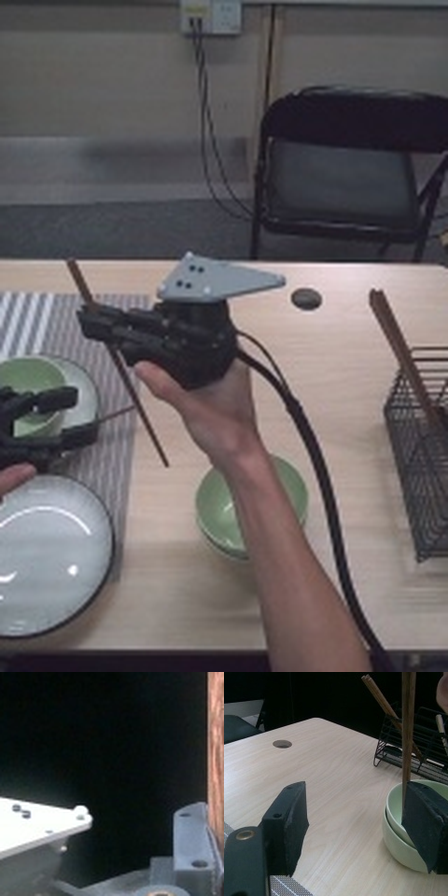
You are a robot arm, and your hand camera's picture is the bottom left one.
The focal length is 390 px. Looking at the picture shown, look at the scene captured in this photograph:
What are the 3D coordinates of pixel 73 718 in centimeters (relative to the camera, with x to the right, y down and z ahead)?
(-10.8, -19.3, 121.3)

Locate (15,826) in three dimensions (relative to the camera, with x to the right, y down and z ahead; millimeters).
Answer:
(-44, 20, 194)

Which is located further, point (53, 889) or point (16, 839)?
point (53, 889)

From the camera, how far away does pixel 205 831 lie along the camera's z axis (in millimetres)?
93

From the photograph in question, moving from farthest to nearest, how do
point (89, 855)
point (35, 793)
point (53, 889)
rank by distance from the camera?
point (89, 855) → point (35, 793) → point (53, 889)

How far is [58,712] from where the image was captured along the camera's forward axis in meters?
1.197

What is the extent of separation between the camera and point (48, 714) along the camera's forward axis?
119.1cm

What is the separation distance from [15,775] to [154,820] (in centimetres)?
50.6

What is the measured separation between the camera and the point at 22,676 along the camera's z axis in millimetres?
1137

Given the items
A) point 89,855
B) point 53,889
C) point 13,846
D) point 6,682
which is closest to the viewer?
point 13,846

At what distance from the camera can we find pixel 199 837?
9.0 cm

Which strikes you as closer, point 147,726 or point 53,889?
point 53,889

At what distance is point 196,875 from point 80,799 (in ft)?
4.082

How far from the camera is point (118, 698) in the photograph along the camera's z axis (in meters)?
1.234

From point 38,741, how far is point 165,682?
0.432m

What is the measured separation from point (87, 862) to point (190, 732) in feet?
1.910

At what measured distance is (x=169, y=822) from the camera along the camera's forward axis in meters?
1.459

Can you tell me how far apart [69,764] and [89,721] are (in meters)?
0.147

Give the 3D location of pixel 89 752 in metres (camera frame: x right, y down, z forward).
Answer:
(-0.064, -0.097, 1.265)

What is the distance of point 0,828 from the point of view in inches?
7.51

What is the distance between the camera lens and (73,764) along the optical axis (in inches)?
49.81

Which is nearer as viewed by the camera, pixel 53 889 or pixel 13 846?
pixel 13 846

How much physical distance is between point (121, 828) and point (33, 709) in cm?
49.9
